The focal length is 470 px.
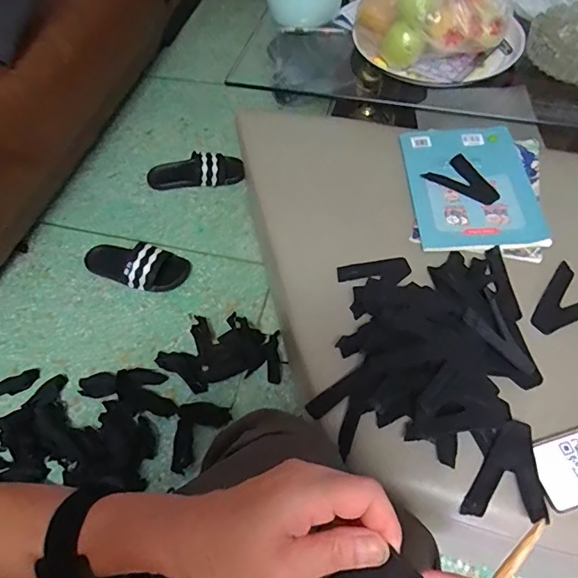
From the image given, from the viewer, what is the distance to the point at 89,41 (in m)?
1.118

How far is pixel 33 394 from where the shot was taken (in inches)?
37.55

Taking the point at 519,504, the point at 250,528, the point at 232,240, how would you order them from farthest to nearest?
the point at 232,240 → the point at 519,504 → the point at 250,528

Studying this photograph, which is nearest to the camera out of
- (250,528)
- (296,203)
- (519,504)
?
(250,528)

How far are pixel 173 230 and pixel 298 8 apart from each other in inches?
22.26

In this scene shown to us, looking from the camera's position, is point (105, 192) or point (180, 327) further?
point (105, 192)

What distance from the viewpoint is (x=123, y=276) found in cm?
105.3

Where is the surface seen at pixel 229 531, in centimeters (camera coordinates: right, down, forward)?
(-3.1, 12.7, 24.6)

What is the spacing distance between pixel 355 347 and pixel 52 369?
28.33 inches

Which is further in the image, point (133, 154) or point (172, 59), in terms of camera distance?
point (172, 59)

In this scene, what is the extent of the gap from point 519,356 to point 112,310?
83.5 cm

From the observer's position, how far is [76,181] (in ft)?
4.084

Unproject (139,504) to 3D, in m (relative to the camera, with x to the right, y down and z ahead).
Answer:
(-0.088, 0.127, 0.276)

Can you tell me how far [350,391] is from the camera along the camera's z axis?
57.2 cm

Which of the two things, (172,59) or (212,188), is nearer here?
(212,188)

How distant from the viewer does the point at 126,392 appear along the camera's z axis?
950 millimetres

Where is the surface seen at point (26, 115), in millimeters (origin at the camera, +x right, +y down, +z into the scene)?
(-551, -364, 984)

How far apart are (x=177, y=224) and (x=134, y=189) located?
0.588 feet

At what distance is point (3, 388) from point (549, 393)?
38.94 inches

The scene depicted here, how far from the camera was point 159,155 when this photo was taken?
129.5cm

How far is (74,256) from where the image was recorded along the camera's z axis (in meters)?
1.129

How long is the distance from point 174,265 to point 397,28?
2.184 ft

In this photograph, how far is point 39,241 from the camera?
3.783ft
